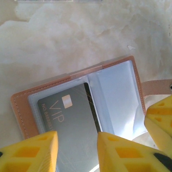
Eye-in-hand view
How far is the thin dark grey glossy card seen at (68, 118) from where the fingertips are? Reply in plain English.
From the fingertips, the distance to the thin dark grey glossy card seen at (68, 118) comes to 0.040 m.
